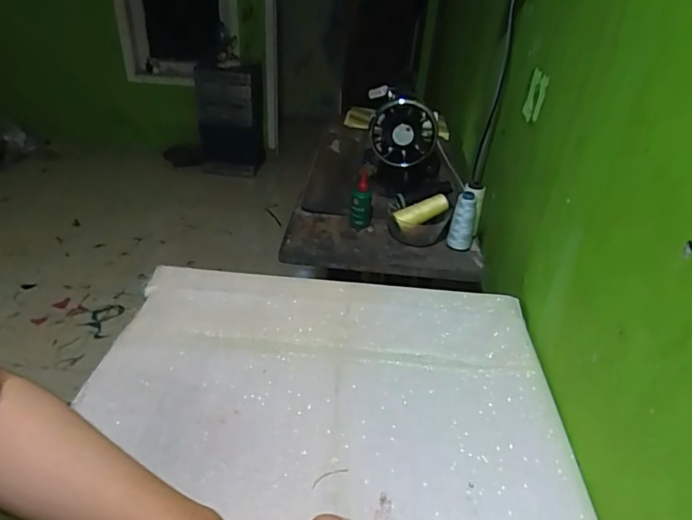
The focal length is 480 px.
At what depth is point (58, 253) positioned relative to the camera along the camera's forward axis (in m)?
2.03

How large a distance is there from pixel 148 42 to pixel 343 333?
2464mm

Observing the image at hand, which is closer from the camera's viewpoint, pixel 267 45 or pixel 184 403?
pixel 184 403

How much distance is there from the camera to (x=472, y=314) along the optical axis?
0.74m

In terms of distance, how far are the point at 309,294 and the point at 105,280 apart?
4.899ft

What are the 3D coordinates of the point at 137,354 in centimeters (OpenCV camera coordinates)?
(-28.0, 12.6, 64.4)

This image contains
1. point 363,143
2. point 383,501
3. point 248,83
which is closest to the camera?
point 383,501

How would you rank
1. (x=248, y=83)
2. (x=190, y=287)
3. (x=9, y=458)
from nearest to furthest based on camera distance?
(x=9, y=458)
(x=190, y=287)
(x=248, y=83)

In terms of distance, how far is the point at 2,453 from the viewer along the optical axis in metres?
0.32

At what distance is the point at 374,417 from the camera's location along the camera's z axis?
1.930 ft

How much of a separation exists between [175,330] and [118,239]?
163.7 centimetres

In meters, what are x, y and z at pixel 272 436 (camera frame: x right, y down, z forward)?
(-0.086, 0.207, 0.564)

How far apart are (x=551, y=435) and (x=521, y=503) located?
104mm

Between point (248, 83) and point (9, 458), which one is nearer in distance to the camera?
point (9, 458)

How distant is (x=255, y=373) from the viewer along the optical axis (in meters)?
0.64

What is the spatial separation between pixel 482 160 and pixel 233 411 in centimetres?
74.8

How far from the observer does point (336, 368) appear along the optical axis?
25.85 inches

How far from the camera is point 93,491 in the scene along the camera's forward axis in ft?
1.04

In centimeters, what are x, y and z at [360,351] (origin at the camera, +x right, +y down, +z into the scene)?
(2.0, 13.1, 68.8)

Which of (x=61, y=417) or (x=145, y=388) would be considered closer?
(x=61, y=417)

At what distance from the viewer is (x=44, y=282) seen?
190.5 cm

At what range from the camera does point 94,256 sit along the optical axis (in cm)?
203.4

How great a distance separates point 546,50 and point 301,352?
58.1 centimetres
